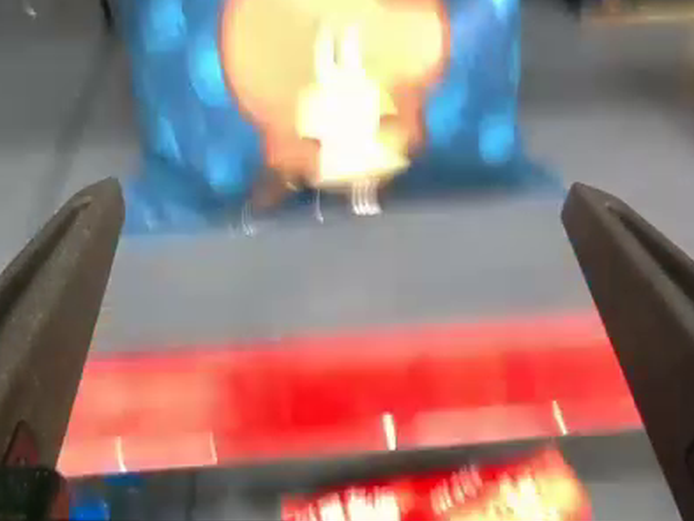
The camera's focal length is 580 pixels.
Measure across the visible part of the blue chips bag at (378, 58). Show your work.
Physical span ≈ 15.1 cm
Edge pixels: (132, 66), (517, 54)
Span in pixels = sqrt((517 - 132)^2 + (66 - 54)^2) = 385 px
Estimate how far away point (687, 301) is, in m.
0.088
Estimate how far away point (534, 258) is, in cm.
23.3
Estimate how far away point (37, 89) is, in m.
0.353
